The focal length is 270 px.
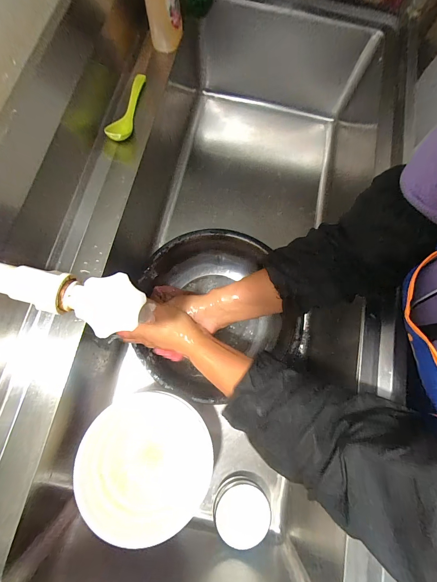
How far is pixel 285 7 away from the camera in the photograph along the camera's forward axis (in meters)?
0.604

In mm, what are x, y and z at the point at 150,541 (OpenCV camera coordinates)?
(-96, 354, 378)

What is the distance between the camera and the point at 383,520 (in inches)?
8.01

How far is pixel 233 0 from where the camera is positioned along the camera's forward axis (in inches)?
22.62

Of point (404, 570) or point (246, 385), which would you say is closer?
point (404, 570)

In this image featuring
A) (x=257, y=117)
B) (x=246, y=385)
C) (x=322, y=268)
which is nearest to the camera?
(x=246, y=385)

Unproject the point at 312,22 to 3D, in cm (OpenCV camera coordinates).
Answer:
(22.0, -62.9, 62.6)

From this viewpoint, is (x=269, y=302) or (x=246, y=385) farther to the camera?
(x=269, y=302)

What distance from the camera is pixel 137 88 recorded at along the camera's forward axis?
1.672 ft

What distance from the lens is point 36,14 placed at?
35.6 centimetres

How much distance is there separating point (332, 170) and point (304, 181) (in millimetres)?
134

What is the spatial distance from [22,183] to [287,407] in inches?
32.87

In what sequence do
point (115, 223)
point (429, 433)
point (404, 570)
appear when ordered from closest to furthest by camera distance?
point (404, 570)
point (429, 433)
point (115, 223)

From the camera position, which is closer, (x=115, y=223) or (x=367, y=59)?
(x=115, y=223)

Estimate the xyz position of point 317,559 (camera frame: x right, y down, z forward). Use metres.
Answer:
(0.186, 0.506, 0.503)

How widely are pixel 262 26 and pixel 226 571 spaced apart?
3.765 ft

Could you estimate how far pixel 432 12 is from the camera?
1578 millimetres

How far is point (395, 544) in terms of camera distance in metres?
0.195

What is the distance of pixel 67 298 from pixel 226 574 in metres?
0.518

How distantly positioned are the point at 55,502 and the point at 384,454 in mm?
604

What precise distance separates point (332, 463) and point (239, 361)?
0.136 metres

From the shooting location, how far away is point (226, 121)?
2.583ft

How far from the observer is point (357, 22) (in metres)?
0.649
